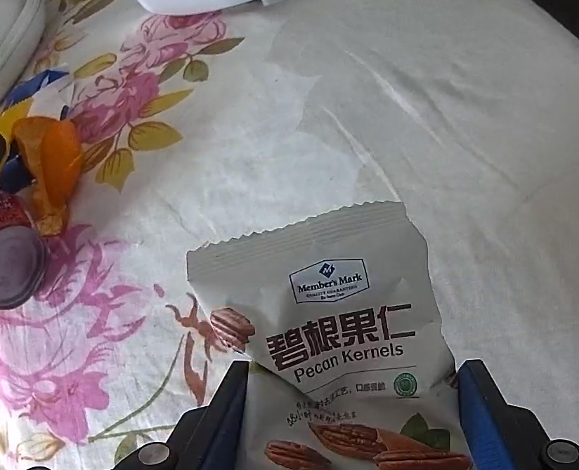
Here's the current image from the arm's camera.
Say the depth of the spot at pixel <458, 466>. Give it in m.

Around 0.088m.

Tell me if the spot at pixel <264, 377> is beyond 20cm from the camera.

nope

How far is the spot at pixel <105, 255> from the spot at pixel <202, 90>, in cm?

It's about 10.7cm.

